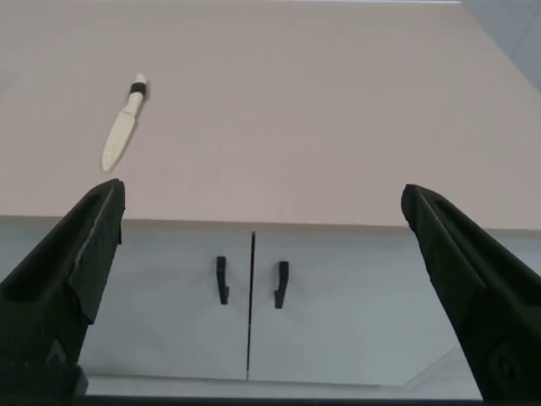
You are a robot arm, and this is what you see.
### How far is the surface at (x=381, y=132) from where the picture was taken? Reply in plain English.
The distance from the camera to the surface at (x=381, y=132) is 52.5 cm.

### How far is the surface at (x=207, y=81) from where the picture was taken? Reply in plain English.
The distance from the camera to the surface at (x=207, y=81) is 58.2 cm.

### How far is the surface at (x=298, y=194) from where the picture was taken? Reply in plain English.
The distance from the camera to the surface at (x=298, y=194) is 44.1 cm.

